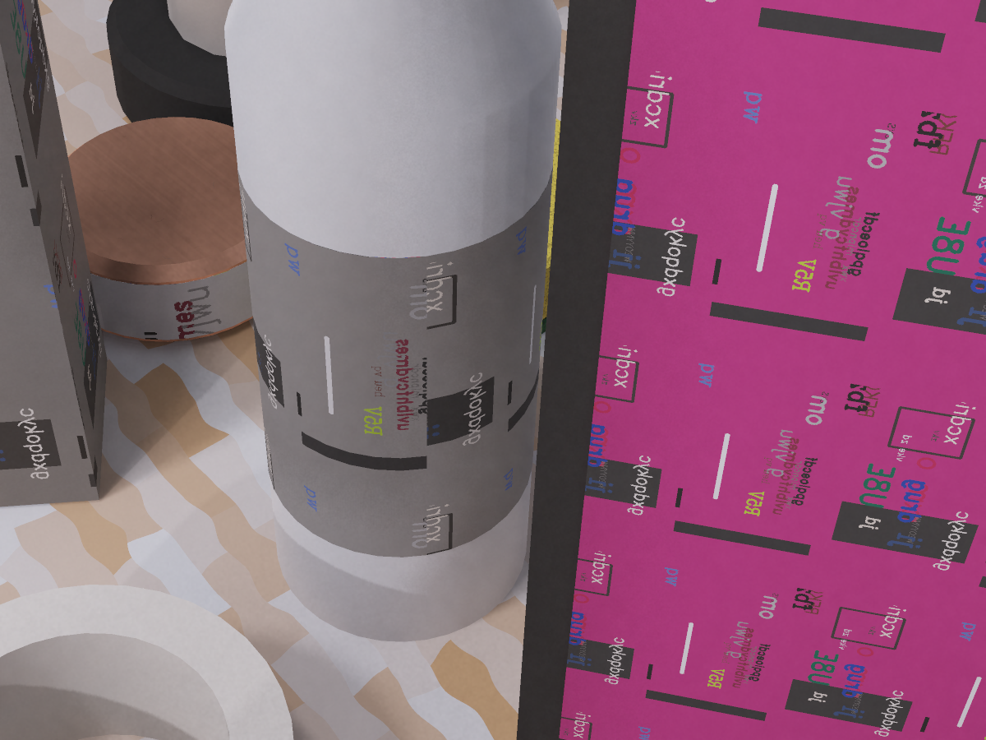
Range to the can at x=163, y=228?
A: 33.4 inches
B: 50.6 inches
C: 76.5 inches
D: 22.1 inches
D: 22.1 inches
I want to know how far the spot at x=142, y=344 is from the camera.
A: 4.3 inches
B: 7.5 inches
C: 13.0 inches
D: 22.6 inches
D: 22.6 inches
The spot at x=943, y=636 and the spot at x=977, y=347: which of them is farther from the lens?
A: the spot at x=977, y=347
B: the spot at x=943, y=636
B: the spot at x=943, y=636
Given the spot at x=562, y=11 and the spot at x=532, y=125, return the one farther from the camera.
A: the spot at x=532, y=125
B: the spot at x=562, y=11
B: the spot at x=562, y=11
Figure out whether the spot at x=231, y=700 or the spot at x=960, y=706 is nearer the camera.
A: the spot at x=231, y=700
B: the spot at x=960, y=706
B: the spot at x=960, y=706
